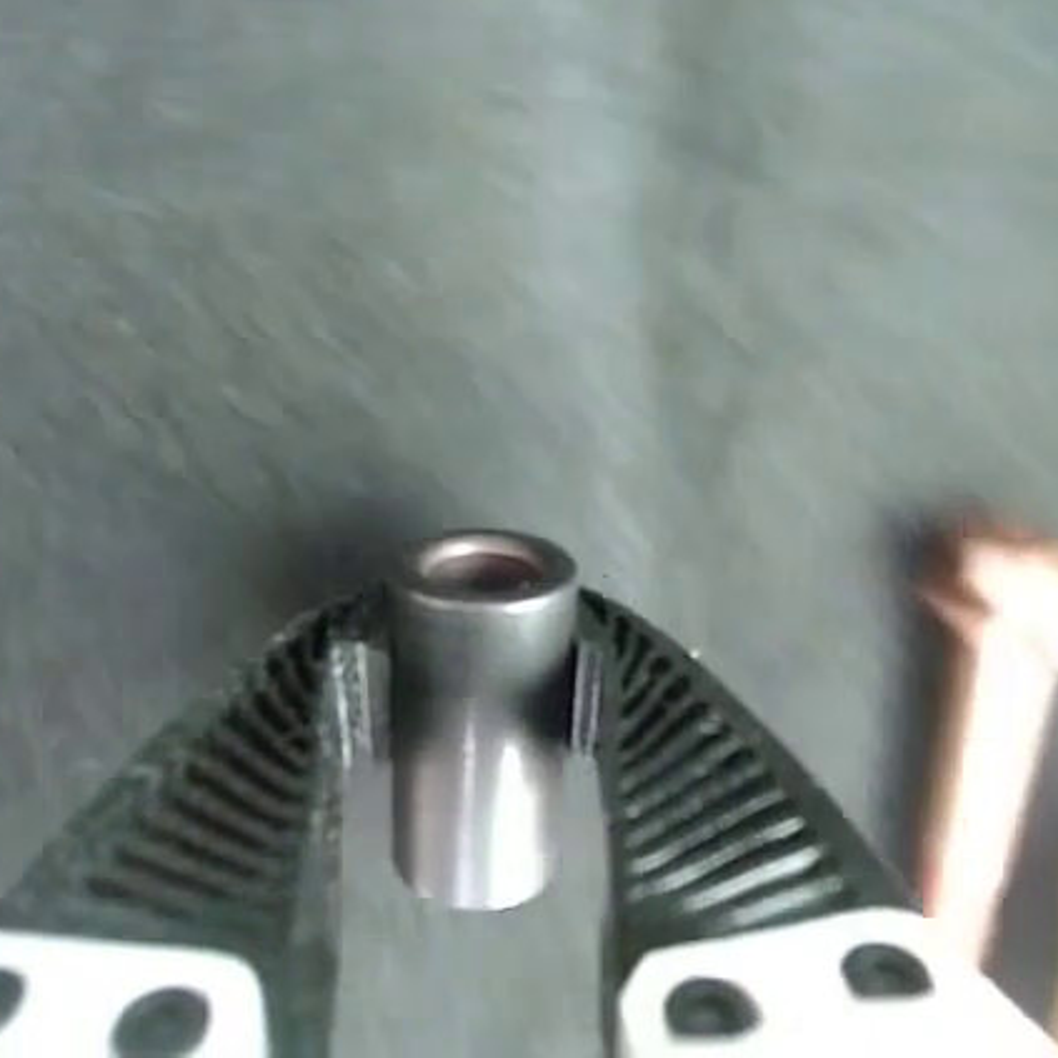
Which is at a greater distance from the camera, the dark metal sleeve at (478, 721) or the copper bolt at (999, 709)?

The copper bolt

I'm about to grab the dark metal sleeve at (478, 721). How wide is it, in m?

0.019m

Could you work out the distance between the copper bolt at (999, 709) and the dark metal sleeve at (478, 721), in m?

0.097m

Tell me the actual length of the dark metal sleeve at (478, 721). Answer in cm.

4.3cm

